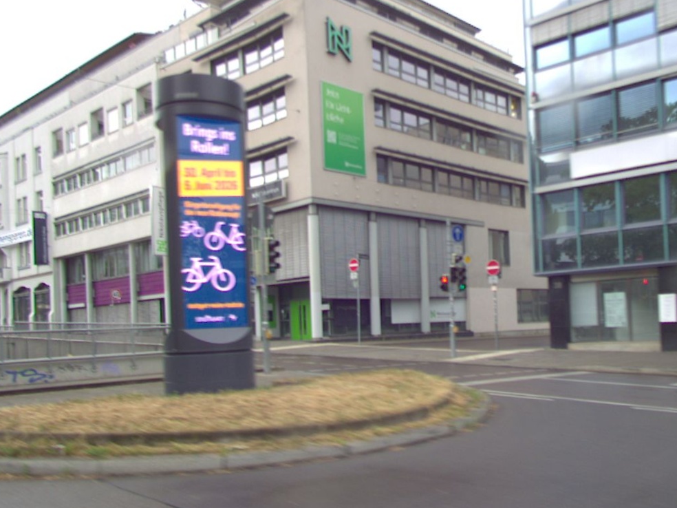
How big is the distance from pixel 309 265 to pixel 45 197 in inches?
1216

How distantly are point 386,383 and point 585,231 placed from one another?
1500 cm

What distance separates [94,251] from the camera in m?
50.2

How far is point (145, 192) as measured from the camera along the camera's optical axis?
45.3m

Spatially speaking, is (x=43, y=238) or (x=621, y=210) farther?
(x=43, y=238)

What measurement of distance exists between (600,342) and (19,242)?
4813 centimetres

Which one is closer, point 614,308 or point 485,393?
point 485,393

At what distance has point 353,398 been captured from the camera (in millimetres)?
9658

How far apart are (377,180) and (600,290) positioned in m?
16.1

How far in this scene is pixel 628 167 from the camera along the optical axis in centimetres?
2282

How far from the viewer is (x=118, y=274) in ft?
164

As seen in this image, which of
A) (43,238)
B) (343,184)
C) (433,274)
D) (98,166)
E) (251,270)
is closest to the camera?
(251,270)

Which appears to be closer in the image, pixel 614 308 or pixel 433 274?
pixel 614 308

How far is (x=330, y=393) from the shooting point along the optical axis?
10.1m

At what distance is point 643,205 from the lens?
2835cm

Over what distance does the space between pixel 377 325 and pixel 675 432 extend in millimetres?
28185

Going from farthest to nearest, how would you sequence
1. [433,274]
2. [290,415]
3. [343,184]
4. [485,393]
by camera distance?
[433,274], [343,184], [485,393], [290,415]

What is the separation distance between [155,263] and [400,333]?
17.9m

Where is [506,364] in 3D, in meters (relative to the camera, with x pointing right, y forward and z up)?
(5.37, 21.36, -3.42)

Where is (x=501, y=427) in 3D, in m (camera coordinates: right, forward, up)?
(2.29, 9.28, -2.34)

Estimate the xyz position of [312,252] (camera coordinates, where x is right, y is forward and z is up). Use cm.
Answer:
(-120, 3403, 1)

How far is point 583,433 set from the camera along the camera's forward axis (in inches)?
336

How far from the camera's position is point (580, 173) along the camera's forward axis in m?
24.1
